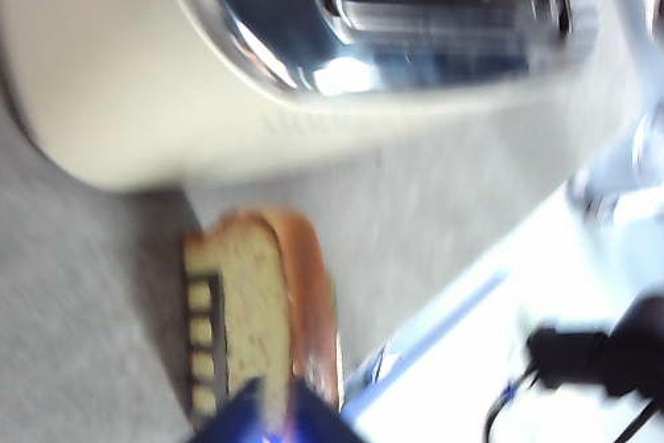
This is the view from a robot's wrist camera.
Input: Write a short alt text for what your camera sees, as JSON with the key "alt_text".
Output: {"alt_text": "Blurry close-up of a bread-like slice beside a rounded appliance on a grey surface"}
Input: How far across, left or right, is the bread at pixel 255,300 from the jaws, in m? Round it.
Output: 0.01 meters left.
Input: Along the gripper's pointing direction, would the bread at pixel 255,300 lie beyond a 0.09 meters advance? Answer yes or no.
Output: Yes.
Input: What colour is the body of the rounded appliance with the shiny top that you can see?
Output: Cream
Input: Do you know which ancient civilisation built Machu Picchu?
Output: The Inca
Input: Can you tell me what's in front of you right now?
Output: A slice that looks like bread lies near my gripper on a grey surface, next to a rounded appliance with a shiny top.
